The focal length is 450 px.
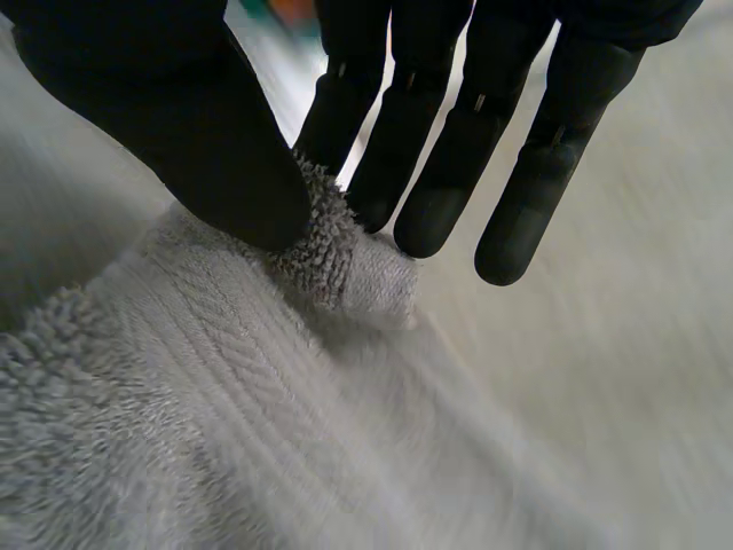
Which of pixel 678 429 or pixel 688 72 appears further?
pixel 688 72

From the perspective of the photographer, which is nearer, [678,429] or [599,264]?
[678,429]

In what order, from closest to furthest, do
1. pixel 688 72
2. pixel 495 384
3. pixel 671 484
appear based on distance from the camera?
pixel 671 484, pixel 495 384, pixel 688 72

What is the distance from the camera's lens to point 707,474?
47.1cm

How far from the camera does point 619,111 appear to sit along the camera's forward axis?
0.733 meters

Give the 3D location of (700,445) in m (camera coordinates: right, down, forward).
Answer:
(0.366, 0.189, 0.485)

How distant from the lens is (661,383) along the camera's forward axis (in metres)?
0.526

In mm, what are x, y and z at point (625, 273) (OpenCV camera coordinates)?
(354, 3, 603)

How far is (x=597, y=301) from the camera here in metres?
0.598

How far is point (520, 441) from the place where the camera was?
55.1cm

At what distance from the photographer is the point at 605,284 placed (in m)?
0.605

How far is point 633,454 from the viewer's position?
50.2cm

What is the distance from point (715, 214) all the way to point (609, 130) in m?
0.211

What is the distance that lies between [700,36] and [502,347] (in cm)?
63.9

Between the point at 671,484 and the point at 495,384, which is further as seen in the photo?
the point at 495,384

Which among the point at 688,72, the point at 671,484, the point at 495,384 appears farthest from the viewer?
the point at 688,72

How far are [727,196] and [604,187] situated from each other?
0.150 m

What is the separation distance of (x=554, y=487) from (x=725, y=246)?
376mm

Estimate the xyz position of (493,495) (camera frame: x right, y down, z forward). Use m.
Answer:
(0.155, 0.266, 0.533)

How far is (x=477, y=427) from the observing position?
22.73 inches

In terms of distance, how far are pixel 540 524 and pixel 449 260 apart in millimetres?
372

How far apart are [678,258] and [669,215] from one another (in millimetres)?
68

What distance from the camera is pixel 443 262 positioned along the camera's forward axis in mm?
715
